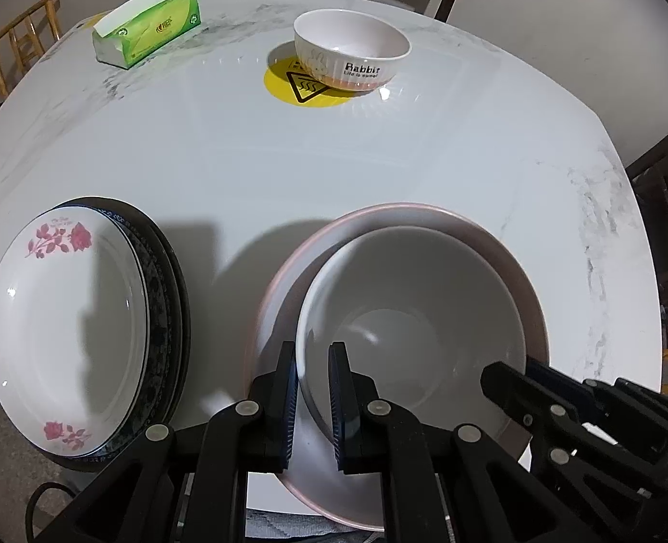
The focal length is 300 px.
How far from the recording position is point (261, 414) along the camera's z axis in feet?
0.24

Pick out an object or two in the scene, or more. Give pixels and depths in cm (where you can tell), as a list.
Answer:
- white marble table (268, 165): 22.0 cm
- green tissue box (148, 28)
- rose-patterned white plate (67, 327): 14.8 cm
- yellow warning sticker (288, 88): 25.1 cm
- larger pink bowl (437, 217): 13.3 cm
- white bowl (413, 313): 16.3 cm

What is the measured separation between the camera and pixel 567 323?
0.23 metres

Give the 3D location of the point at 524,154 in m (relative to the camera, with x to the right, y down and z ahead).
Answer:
(0.236, -0.144, 0.288)

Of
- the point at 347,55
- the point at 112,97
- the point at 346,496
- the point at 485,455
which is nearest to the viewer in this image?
the point at 485,455

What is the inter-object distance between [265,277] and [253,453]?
13.9cm

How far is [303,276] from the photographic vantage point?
11.8 cm

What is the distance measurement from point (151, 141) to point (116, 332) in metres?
0.17

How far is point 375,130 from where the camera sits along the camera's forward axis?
25.0cm

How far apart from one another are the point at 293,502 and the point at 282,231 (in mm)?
192

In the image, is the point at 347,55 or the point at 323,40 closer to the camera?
the point at 347,55

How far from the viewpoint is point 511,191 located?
26.1 centimetres

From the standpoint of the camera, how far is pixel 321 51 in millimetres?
197

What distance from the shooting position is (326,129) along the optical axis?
241mm

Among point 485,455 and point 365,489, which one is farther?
point 365,489

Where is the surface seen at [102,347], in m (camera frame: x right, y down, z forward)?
(-0.158, 0.052, 0.152)

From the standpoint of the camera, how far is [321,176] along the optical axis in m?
0.22

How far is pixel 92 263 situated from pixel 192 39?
322mm
